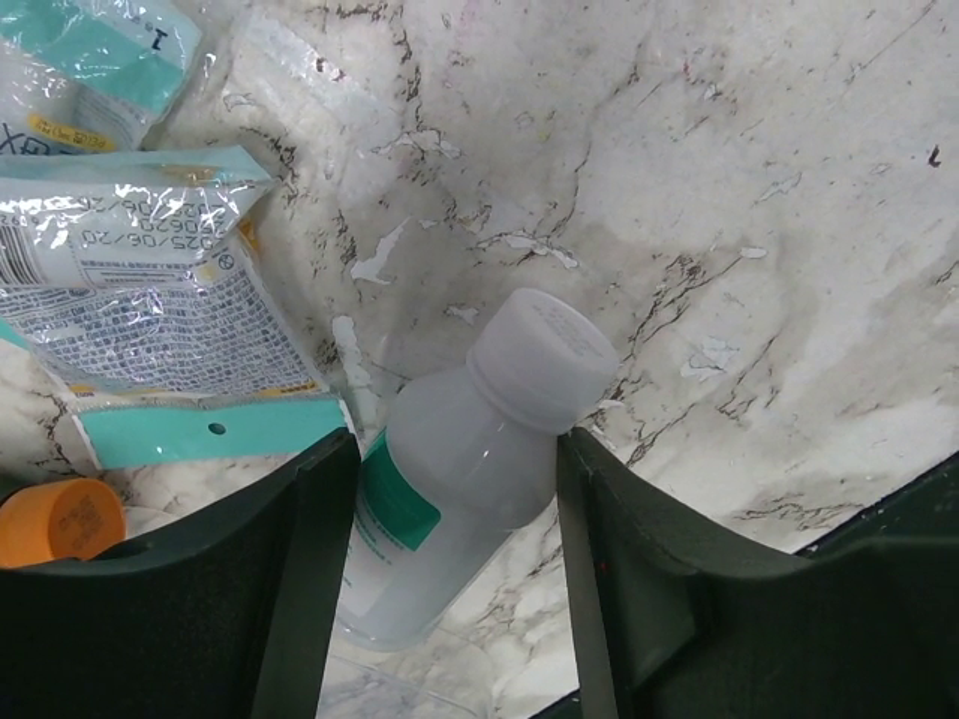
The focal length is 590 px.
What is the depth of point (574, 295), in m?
0.150
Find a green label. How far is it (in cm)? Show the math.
Pixel: (405, 516)
Endpoints: (367, 458), (423, 541)
Size in the image = sqrt((423 - 367)**2 + (541 - 458)**2) = 100 px
Physical size ~ 2.3 cm
Depth = focal length * physical size / size in the image = 590 * 2.3 / 100 = 13.6 cm
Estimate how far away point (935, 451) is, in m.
0.180
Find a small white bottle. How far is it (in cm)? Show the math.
Pixel: (460, 465)
Endpoints: (393, 409), (521, 527)
Size in the image = sqrt((521 - 393)**2 + (527 - 409)**2) = 174 px
Physical size ~ 3.8 cm
Depth = focal length * physical size / size in the image = 590 * 3.8 / 174 = 12.9 cm
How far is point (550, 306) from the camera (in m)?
0.130
